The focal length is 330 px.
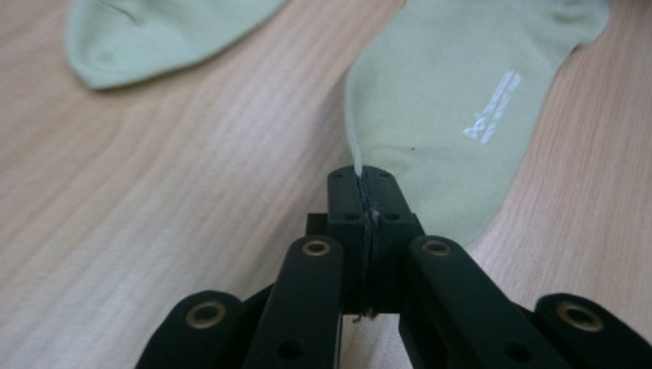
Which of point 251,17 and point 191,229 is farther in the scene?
point 251,17

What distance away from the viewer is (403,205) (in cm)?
8.5

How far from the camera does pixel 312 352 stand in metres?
0.05

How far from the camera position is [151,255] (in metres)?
0.11

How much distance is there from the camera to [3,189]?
11.5 cm

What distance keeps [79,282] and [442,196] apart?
119 millimetres

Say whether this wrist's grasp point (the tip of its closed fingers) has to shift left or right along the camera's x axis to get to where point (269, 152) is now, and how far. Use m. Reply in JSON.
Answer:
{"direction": "left", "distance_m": 0.031}

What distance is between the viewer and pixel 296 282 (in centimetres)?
6.2

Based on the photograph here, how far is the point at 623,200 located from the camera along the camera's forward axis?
13.1cm

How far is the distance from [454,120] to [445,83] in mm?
19

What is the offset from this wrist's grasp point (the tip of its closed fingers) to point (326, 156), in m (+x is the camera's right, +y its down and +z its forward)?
(-0.009, -0.018, 0.014)

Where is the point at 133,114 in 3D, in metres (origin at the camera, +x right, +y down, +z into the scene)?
(-0.076, -0.028, 0.130)

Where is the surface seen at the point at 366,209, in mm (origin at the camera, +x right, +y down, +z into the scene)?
(11, 6, 87)

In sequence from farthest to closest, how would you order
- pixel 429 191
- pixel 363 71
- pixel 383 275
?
1. pixel 363 71
2. pixel 429 191
3. pixel 383 275

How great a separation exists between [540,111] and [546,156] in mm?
20

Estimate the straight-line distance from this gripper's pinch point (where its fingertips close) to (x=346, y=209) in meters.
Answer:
0.03

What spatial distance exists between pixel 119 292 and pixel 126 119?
65mm

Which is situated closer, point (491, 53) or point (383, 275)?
point (383, 275)

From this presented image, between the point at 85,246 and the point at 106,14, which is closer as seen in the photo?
the point at 85,246

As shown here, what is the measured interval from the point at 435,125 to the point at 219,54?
0.10 meters

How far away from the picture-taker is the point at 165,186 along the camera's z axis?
4.70 inches

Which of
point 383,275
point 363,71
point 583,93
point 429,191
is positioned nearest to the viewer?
point 383,275

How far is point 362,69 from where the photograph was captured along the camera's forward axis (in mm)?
131

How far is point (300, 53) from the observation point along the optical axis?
148mm

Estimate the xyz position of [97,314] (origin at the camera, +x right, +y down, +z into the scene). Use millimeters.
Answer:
(-71, 40, 102)

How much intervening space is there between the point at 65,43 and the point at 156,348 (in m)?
0.15

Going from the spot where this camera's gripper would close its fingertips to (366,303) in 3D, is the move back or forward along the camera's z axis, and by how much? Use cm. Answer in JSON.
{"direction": "back", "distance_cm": 3.2}
